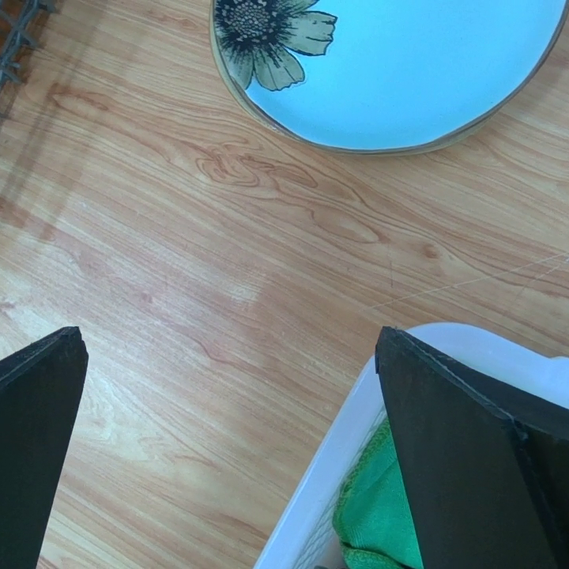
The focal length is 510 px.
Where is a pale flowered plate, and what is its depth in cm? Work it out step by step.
Position in the image: (380, 76)
Opposite edges: (223, 76), (532, 76)
Apparent size = 532 - 223 = 309 px
Real size ≈ 17.1 cm
Distance from the camera = focal length · real size / apparent size = 510 · 17.1 / 309 = 28.2 cm
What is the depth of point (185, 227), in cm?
34.3
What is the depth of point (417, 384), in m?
0.115
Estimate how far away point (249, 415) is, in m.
0.324
